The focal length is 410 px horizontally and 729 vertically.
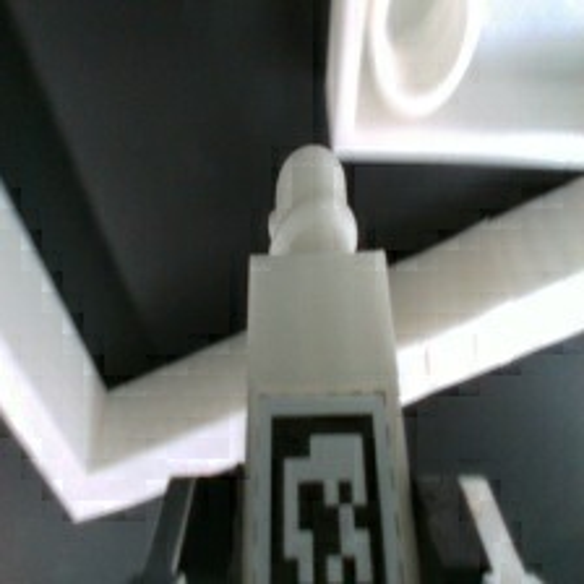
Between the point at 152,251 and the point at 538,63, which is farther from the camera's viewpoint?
the point at 152,251

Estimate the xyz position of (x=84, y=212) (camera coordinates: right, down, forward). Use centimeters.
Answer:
(-9.6, -1.9, 18.7)

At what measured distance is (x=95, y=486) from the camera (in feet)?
0.693

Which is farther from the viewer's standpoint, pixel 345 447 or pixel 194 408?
pixel 194 408

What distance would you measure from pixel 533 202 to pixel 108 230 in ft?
0.637

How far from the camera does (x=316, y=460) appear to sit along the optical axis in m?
0.073

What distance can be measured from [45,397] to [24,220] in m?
0.046

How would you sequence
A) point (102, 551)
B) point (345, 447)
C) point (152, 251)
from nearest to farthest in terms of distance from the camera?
point (345, 447)
point (152, 251)
point (102, 551)

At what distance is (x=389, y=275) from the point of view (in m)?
0.199

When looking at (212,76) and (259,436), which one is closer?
(259,436)

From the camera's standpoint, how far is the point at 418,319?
18.2 cm

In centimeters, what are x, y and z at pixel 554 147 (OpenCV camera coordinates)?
(8.9, -2.7, 14.2)

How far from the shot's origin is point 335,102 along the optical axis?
0.463ft

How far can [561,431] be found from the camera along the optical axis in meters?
0.252

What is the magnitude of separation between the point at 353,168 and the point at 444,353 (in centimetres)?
6.0

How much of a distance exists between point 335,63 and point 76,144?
111 mm

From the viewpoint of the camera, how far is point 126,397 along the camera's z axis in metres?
0.224

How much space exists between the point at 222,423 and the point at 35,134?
0.348 feet

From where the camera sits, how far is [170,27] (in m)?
0.156

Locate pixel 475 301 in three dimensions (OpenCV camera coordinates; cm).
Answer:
(7.6, 0.3, 17.5)

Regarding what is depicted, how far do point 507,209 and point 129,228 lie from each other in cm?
17.4

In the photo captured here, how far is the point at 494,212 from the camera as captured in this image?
0.623ft

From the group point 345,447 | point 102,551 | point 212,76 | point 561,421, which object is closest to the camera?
point 345,447
